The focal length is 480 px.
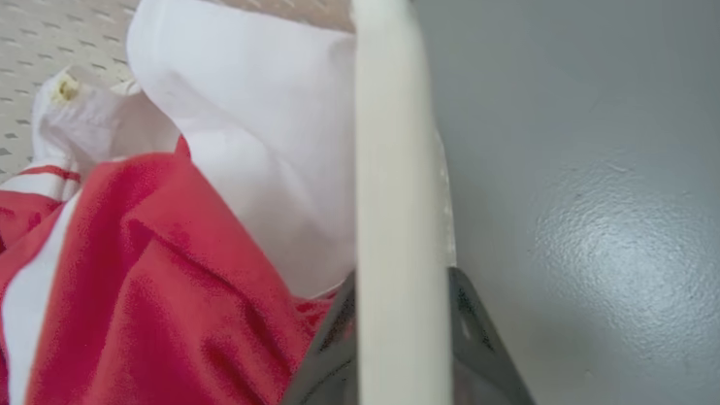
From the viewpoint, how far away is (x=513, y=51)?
199 mm

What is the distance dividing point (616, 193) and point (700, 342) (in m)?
0.063

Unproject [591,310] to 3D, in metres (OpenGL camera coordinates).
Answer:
(0.092, -0.042, -0.180)

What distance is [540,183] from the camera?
0.626 feet

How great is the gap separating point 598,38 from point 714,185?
72mm

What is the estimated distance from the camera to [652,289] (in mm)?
173

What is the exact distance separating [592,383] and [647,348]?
0.025 meters

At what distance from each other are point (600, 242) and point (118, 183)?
0.168 metres

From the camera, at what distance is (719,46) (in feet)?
0.561

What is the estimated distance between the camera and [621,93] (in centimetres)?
18.3

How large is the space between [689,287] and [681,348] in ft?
0.075

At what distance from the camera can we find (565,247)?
18.5cm

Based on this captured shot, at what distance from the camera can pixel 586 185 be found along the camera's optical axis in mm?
184

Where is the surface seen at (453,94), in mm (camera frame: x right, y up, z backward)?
(41, 46, -206)

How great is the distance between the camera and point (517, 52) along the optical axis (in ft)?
0.652

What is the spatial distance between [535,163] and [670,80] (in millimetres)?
58

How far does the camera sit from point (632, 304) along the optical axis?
6.88 inches

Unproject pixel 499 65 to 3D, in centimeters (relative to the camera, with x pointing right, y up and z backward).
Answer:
(5.9, 5.7, -20.1)
